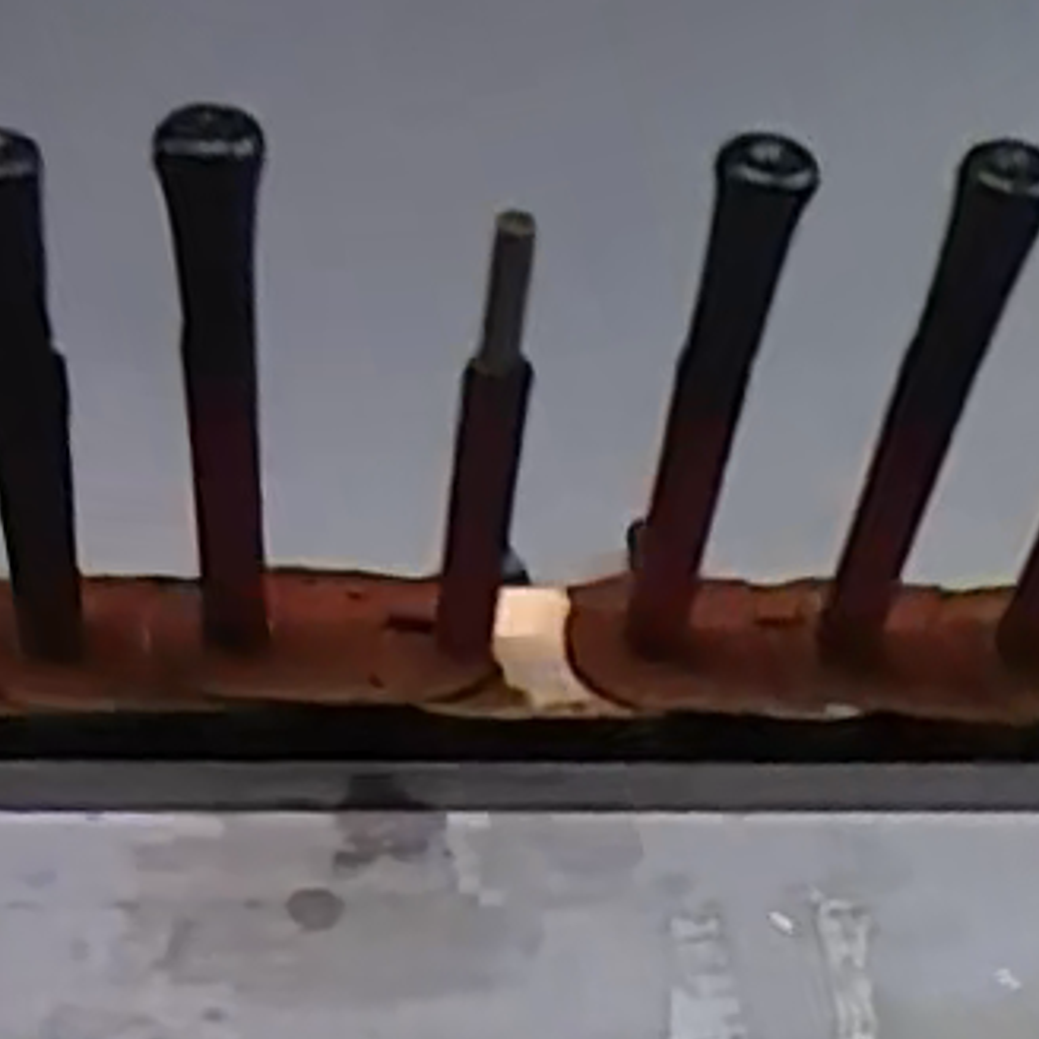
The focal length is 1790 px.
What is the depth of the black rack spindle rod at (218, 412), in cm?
41.4
